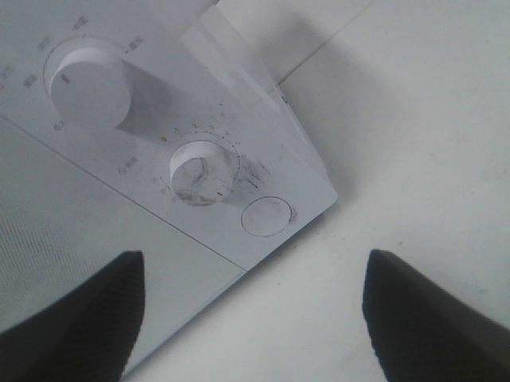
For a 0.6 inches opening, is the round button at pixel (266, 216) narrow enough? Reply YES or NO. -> NO
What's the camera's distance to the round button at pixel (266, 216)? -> 10.8 inches
